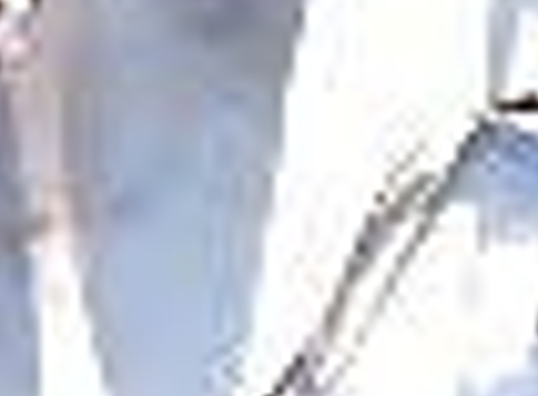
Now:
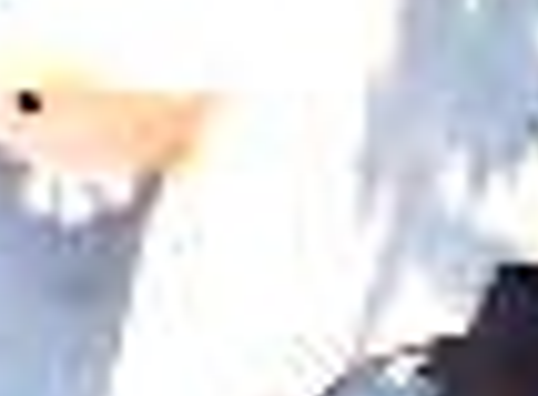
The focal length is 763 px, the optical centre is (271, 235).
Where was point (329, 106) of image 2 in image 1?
out of view
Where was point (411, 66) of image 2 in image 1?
out of view
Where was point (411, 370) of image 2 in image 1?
out of view
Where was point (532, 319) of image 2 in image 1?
out of view
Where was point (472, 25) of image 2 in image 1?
out of view
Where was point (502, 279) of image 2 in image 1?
out of view
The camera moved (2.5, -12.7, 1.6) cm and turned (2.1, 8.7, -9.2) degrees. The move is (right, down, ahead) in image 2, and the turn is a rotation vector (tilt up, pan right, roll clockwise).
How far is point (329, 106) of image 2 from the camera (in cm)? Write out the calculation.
Match in image 1: out of view, so can't triangulate
Estimated depth: about 42.1 cm
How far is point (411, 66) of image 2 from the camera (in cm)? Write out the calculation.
Match in image 1: out of view, so can't triangulate
Estimated depth: about 44.3 cm
